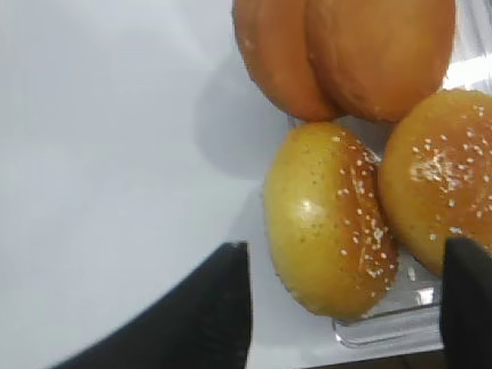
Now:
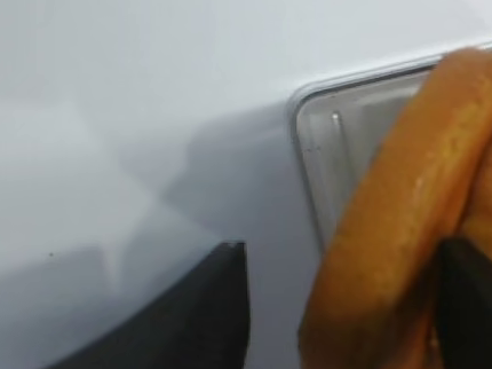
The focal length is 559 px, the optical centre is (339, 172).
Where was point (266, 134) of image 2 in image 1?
hidden
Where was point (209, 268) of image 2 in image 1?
on the gripper
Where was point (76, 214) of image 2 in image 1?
[172, 72]
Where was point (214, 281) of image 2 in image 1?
on the gripper
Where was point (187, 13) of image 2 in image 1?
out of view
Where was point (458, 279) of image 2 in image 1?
on the gripper
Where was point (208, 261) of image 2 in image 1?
on the gripper
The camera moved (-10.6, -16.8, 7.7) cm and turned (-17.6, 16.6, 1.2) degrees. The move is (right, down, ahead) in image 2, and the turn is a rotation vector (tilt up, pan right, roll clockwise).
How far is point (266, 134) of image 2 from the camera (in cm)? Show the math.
Match in image 1: hidden, so can't triangulate
Depth by eye: about 19.3 cm
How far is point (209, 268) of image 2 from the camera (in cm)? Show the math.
Match in image 1: it moves with the camera, so can't triangulate
Depth by eye: about 10.3 cm
